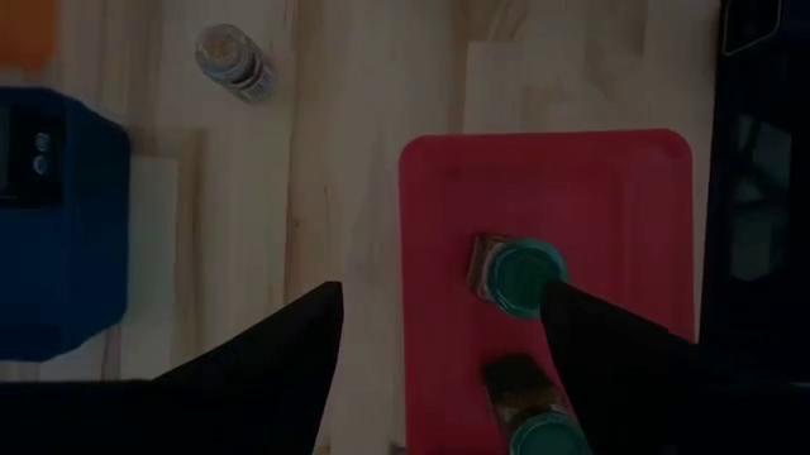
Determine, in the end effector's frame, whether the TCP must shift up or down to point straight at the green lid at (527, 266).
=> down
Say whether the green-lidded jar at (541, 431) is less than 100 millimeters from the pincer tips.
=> no
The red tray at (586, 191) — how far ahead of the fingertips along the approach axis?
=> 22.4 centimeters
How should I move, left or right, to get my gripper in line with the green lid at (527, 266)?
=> right
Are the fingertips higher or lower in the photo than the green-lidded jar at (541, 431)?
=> higher
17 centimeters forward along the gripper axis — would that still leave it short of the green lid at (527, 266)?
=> no
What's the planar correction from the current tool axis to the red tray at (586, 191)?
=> right by 13.3 centimeters, down by 2.7 centimeters
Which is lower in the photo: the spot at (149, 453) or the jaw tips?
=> the spot at (149, 453)
